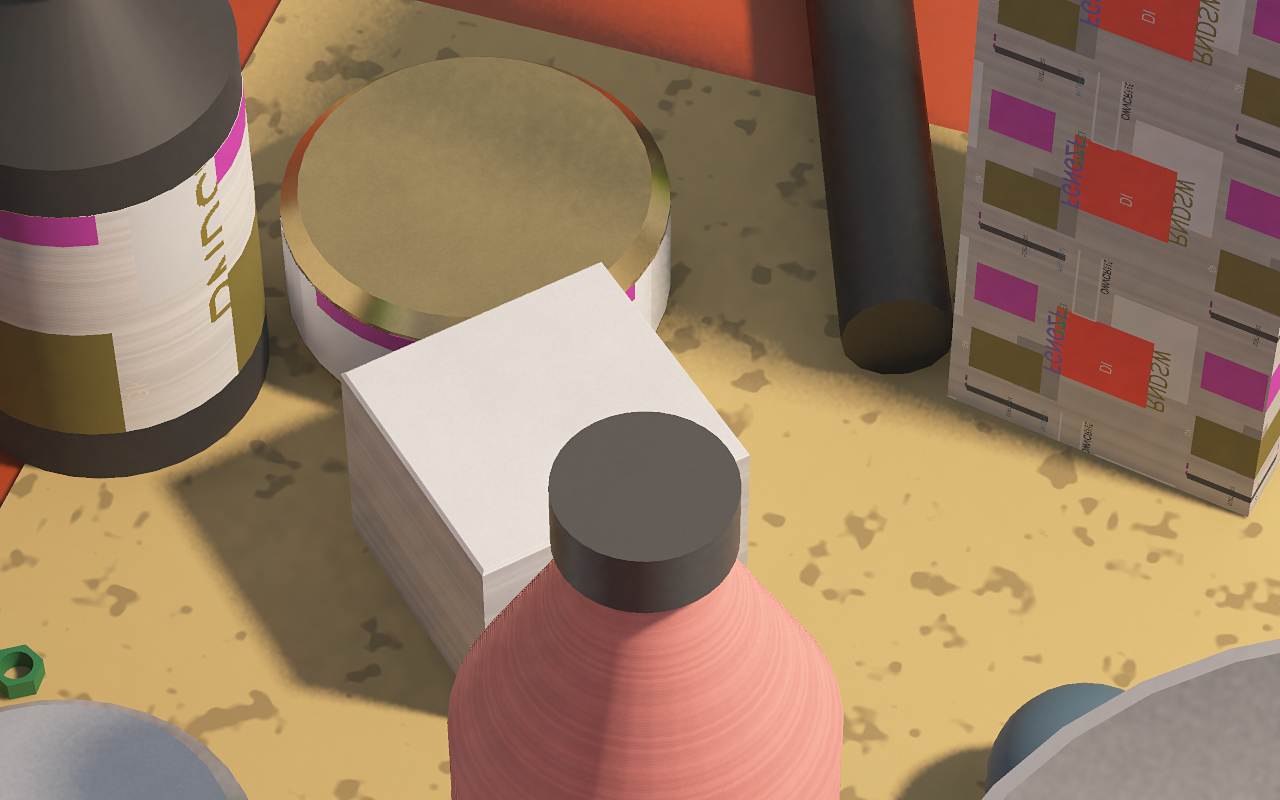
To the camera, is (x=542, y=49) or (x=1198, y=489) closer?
(x=1198, y=489)

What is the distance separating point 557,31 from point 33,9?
0.646ft

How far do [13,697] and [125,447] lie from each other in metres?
0.06

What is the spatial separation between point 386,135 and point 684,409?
0.372ft

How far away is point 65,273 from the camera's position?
88.8 centimetres

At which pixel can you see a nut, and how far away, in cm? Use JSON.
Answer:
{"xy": [23, 683], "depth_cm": 89.8}

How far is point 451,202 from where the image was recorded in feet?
3.10

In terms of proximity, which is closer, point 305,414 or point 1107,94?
point 1107,94

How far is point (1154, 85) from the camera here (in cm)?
85.2

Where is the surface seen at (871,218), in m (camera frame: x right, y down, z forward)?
(0.051, -0.040, 0.954)

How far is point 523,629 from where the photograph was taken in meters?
0.70

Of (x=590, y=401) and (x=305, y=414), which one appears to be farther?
(x=305, y=414)

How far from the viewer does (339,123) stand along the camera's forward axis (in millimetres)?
959

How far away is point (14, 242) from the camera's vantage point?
88.4 cm

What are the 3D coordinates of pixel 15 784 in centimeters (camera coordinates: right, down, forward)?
(-10.8, 6.6, 75.4)

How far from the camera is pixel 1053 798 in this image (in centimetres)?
76.2

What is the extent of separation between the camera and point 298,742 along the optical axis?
0.90m

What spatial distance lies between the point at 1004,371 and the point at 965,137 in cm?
8.6
